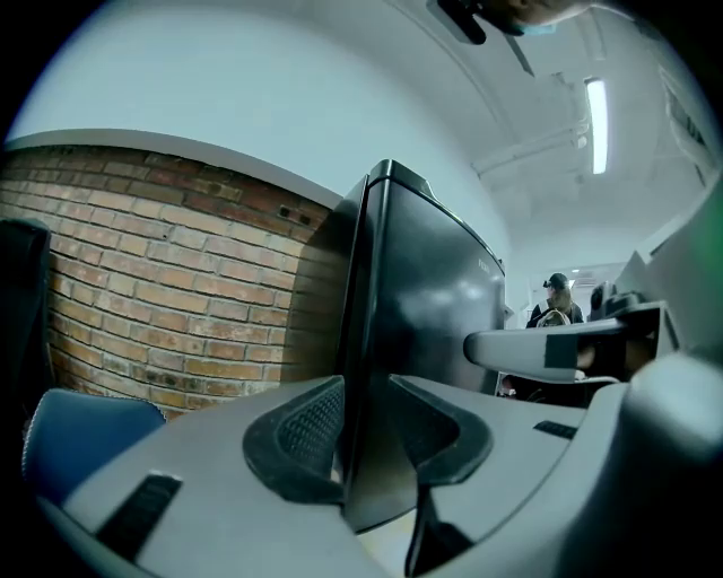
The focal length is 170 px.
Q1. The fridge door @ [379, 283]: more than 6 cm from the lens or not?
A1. Yes.

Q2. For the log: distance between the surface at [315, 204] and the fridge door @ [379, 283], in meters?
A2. Around 0.576 m.

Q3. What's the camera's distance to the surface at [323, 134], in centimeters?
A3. Around 47.6 cm.

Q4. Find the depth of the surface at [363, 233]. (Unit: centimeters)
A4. Around 15.0 cm.

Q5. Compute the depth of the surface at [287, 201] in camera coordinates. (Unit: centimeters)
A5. Around 51.9 cm.

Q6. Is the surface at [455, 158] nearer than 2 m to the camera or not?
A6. Yes.

